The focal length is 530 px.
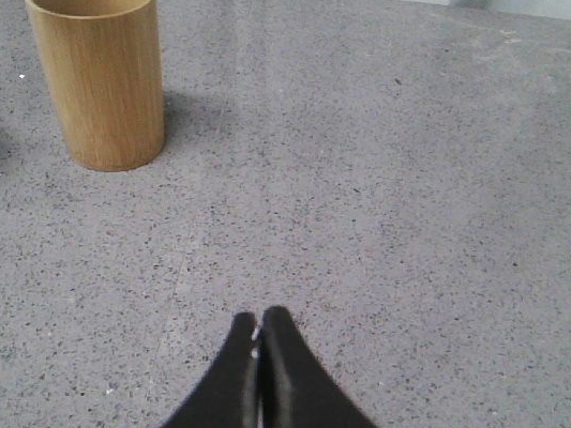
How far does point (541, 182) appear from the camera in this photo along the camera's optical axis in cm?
45.4

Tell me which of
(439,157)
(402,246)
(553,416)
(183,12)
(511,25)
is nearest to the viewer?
(553,416)

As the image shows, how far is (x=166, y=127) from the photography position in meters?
0.45

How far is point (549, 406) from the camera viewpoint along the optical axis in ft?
1.03

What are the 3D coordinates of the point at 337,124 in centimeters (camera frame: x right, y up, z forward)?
(4.7, 8.1, 48.0)

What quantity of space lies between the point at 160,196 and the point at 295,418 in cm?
33.6

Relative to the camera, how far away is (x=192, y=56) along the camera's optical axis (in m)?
0.53

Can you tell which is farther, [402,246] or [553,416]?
[402,246]

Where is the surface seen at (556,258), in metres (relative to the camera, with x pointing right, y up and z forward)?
(0.196, -0.032, 0.396)

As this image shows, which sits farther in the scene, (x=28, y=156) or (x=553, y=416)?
(x=28, y=156)

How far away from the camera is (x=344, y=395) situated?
0.08m

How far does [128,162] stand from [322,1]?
1.203 feet

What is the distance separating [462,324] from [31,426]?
0.26 meters

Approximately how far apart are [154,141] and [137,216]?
69mm

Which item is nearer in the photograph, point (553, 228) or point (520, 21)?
point (553, 228)

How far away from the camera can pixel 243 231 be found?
38.0cm

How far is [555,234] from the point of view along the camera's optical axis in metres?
0.41

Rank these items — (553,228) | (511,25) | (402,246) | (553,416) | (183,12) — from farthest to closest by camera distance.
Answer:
1. (511,25)
2. (183,12)
3. (553,228)
4. (402,246)
5. (553,416)

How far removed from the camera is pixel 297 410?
0.08 meters

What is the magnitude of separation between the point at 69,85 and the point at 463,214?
30.2cm

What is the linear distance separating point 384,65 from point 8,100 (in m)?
0.37

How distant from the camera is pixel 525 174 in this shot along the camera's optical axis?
0.46 m

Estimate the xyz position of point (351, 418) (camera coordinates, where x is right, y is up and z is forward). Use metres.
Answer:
(0.009, -0.028, 0.074)
